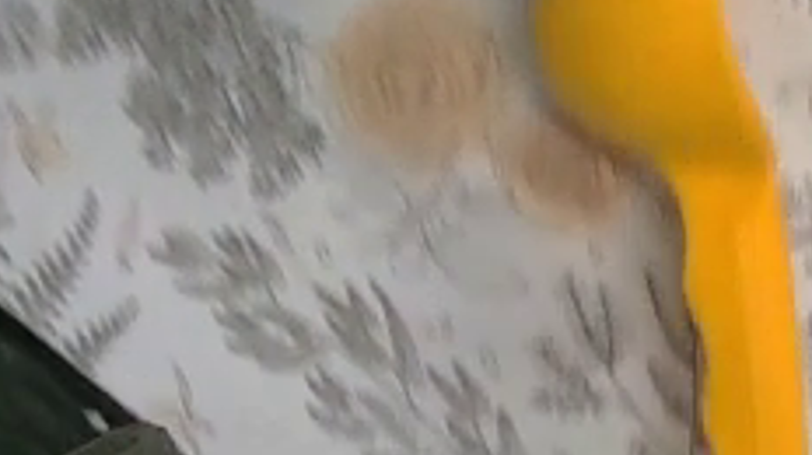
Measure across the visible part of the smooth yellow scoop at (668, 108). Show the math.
Physical size: about 4.0 cm
Opposite edges: (577, 124), (750, 94)
Size in pixels = sqrt((750 - 577)^2 + (124 - 94)^2) = 176 px
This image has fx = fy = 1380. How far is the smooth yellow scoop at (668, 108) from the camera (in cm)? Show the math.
Depth = focal length * physical size / size in pixels = 1380 * 4.0 / 176 = 31.4 cm
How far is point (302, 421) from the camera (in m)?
0.338
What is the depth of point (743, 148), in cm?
31.3
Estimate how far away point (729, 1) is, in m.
0.321
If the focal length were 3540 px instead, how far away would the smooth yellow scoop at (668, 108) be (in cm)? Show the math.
Depth = focal length * physical size / size in pixels = 3540 * 4.0 / 176 = 80.5 cm
